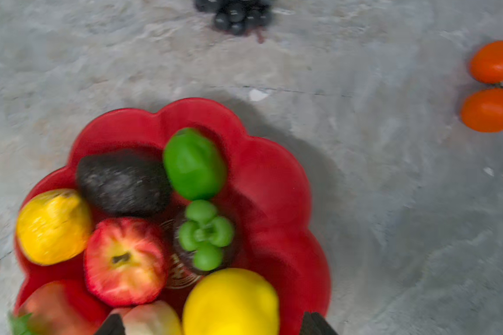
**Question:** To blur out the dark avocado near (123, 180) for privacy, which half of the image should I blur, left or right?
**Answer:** Left

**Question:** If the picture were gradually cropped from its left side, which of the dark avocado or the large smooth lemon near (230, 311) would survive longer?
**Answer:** The large smooth lemon

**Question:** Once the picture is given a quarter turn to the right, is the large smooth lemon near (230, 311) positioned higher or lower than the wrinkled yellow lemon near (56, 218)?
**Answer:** Lower

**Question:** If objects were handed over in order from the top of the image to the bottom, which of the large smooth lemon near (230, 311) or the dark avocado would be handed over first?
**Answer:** The dark avocado

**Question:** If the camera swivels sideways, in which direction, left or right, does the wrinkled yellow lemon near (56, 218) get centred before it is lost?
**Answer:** Left

